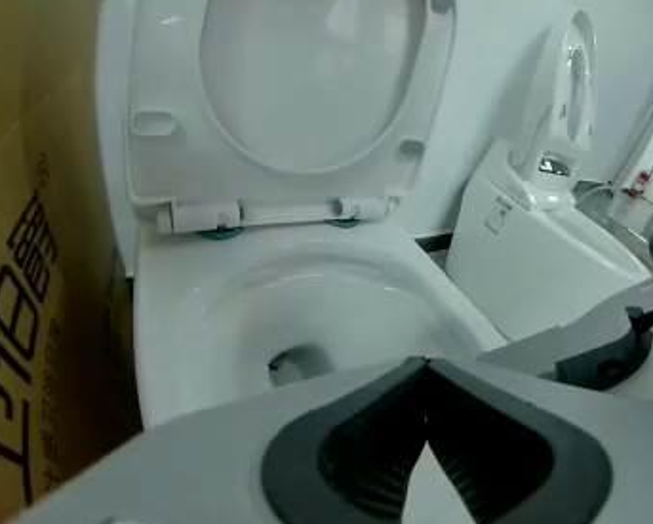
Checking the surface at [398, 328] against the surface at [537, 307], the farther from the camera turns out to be the surface at [537, 307].
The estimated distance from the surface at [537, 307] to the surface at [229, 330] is 80 cm.
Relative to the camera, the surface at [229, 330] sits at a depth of 37 cm.
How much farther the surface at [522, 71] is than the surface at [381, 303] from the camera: 19 cm.
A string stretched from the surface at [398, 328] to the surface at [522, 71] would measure 87 cm.
